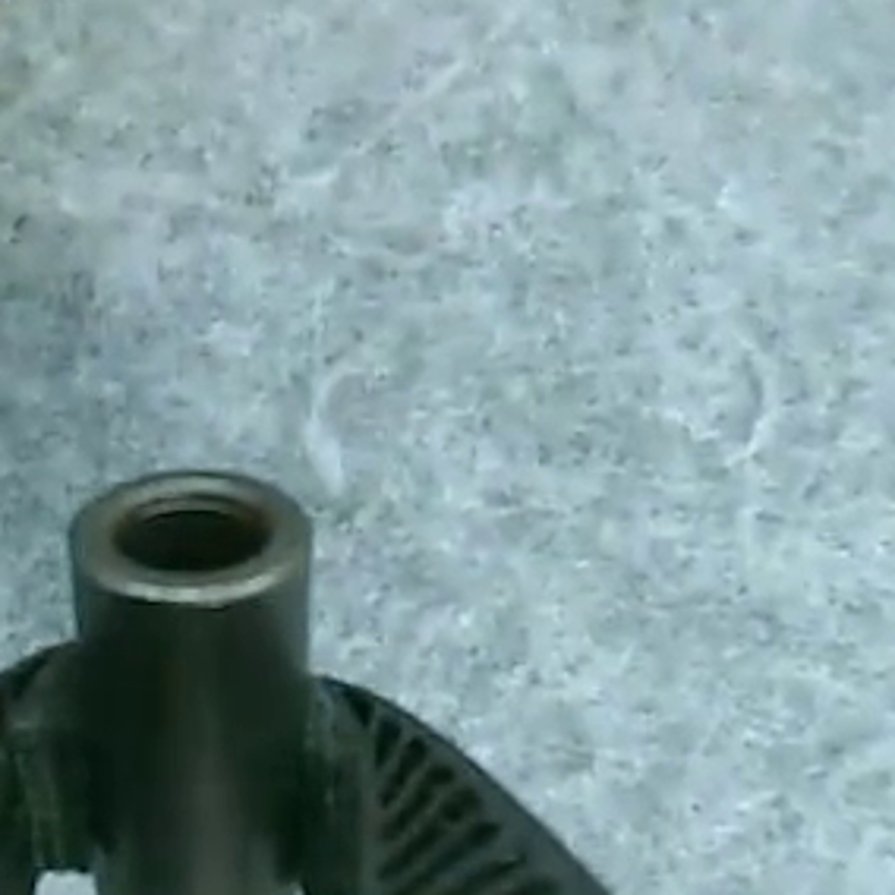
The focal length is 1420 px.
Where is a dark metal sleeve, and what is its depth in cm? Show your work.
Pixel: (190, 691)
Opposite edges: (74, 707), (313, 707)
Apparent span = 313 - 74 = 239 px
Physical span ≈ 1.9 cm
Distance = focal length * physical span / apparent span = 1420 * 1.9 / 239 = 11.3 cm
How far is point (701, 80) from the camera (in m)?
0.176
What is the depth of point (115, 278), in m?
0.177
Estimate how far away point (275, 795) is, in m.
0.115
